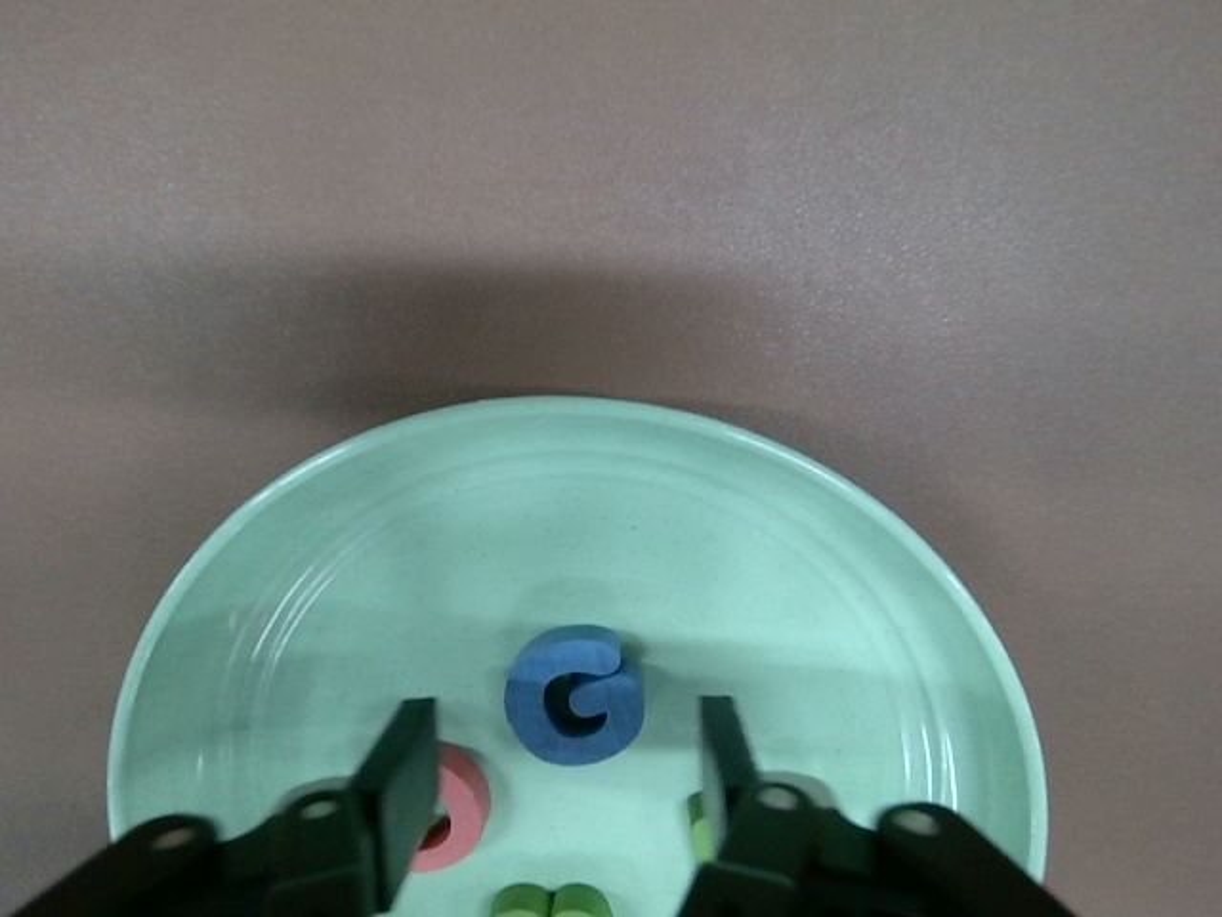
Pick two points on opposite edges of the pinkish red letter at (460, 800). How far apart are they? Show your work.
True size ≈ 2.8 cm
Endpoints: (444, 868), (473, 753)
Size in pixels = √((473 - 444)² + (868 - 753)²) = 119 px
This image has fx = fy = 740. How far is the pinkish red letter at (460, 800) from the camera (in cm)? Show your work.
Distance = focal length × true size / size in pixels = 740 × 2.8 / 119 = 17.4 cm
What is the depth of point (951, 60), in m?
0.144
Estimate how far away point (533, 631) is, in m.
0.169
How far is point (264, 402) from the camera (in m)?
0.164
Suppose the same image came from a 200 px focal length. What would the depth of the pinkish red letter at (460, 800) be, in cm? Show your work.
Distance = focal length × true size / size in pixels = 200 × 2.8 / 119 = 4.7 cm
